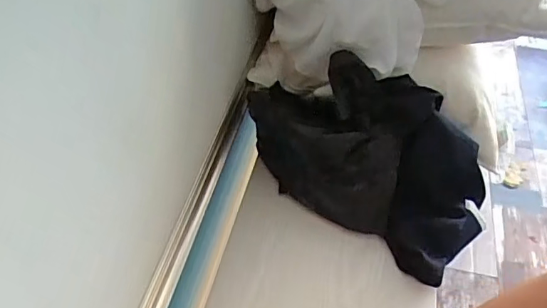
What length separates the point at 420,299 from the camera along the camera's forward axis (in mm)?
645

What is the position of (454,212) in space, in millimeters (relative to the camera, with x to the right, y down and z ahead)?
(248, 80, 686)

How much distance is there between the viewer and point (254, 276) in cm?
66.9

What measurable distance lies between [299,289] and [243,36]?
0.37 meters

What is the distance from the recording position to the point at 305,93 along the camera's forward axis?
75.1cm

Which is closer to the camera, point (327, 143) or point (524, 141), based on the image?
point (327, 143)

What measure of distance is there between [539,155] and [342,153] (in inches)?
55.43

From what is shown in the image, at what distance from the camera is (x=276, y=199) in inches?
29.22

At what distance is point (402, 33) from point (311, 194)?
0.811ft

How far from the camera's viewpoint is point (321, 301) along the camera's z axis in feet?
2.13

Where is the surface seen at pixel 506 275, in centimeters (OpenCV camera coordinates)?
(68.0, 35.4, 146.3)

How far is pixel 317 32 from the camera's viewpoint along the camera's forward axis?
0.67m

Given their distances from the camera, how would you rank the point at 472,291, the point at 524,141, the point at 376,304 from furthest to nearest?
1. the point at 524,141
2. the point at 472,291
3. the point at 376,304

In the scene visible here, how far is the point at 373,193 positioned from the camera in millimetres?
668

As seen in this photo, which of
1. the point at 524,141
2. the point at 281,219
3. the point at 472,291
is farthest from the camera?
the point at 524,141

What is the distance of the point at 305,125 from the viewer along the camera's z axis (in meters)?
0.66

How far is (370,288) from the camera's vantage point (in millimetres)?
656

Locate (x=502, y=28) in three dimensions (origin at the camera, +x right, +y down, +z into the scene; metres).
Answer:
(0.317, -0.174, 0.695)

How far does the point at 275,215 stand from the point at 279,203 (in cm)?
2.1

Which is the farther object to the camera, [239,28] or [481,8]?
[239,28]

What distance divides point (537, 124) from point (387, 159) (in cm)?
148.9

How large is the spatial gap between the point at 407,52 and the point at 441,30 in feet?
0.17
